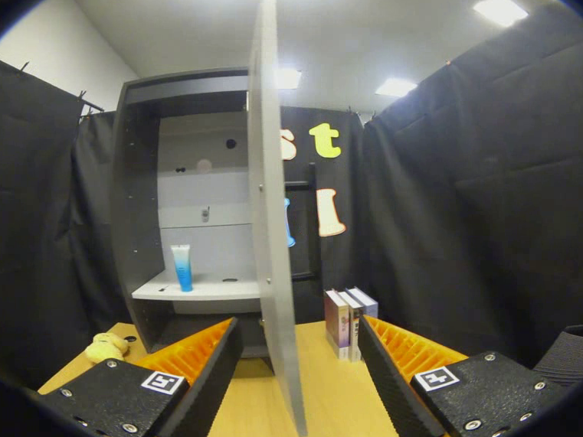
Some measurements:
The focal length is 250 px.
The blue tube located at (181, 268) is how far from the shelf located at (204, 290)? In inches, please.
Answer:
3.5 in
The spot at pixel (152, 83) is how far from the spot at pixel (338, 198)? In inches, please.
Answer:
51.1 in
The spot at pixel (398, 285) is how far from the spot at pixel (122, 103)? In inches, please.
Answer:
57.3 in
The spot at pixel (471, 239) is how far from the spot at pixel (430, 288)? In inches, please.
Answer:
13.4 in
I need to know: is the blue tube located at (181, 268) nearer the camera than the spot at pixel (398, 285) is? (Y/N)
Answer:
Y
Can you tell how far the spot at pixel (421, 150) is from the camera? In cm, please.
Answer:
113.9 cm
